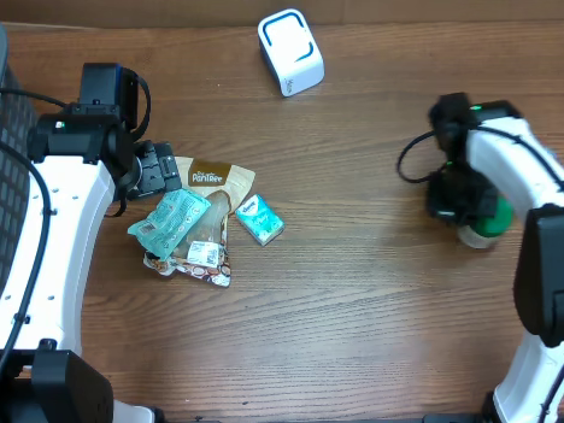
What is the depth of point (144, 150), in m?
0.699
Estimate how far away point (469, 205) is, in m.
0.800
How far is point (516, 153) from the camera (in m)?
0.586
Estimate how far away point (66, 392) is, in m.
0.399
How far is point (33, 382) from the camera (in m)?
0.396
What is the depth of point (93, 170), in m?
0.489
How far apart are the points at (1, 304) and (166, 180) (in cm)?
32.0
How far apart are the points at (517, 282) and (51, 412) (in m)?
0.432
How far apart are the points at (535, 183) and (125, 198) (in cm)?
47.2
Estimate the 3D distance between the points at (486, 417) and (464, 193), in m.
0.299
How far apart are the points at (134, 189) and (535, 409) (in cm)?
54.2
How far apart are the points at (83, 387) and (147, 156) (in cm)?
34.4
